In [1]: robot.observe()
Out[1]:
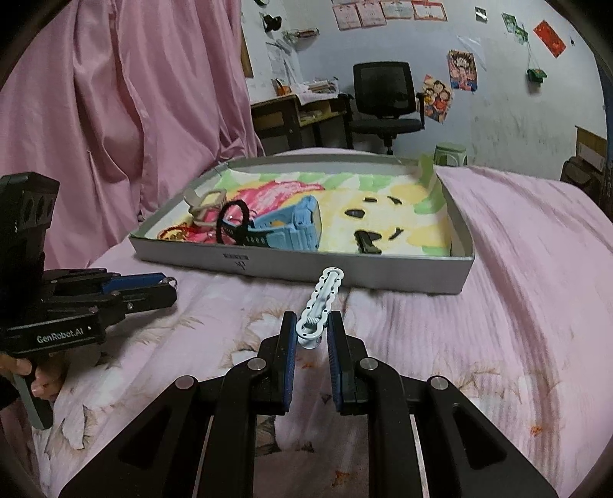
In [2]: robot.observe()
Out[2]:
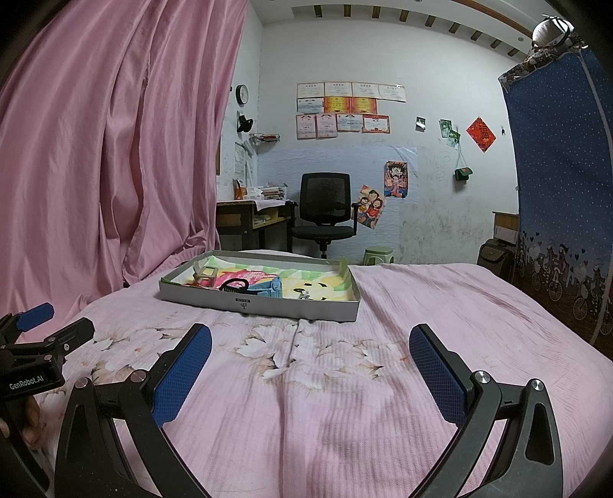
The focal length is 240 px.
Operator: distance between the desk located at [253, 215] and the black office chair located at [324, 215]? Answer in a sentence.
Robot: The 3D distance between the desk located at [253, 215] and the black office chair located at [324, 215] comes to 959 millimetres.
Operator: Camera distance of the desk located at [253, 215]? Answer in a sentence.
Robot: In this image, the depth of the desk located at [253, 215] is roughly 1236 millimetres.
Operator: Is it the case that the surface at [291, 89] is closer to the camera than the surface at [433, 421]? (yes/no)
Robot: No
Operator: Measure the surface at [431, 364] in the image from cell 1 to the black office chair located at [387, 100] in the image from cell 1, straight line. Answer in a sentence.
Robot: distance from the surface at [431, 364] in the image from cell 1 to the black office chair located at [387, 100] in the image from cell 1 is roughly 1859 millimetres
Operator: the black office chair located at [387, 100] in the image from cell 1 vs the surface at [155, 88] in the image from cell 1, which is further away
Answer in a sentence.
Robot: Of the black office chair located at [387, 100] in the image from cell 1 and the surface at [155, 88] in the image from cell 1, the camera is farther from the black office chair located at [387, 100] in the image from cell 1.
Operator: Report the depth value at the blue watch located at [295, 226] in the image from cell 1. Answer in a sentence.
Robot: The distance from the camera to the blue watch located at [295, 226] in the image from cell 1 is 181 millimetres.
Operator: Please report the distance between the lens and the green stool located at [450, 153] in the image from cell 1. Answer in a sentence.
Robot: The camera is separated from the green stool located at [450, 153] in the image from cell 1 by 1396 millimetres.
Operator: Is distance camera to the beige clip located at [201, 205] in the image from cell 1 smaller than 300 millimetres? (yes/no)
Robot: Yes
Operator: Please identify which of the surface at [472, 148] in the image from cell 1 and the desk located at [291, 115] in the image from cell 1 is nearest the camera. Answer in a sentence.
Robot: Looking at the surface at [472, 148] in the image from cell 1 and the desk located at [291, 115] in the image from cell 1, what sits nearer the lens is the desk located at [291, 115] in the image from cell 1.
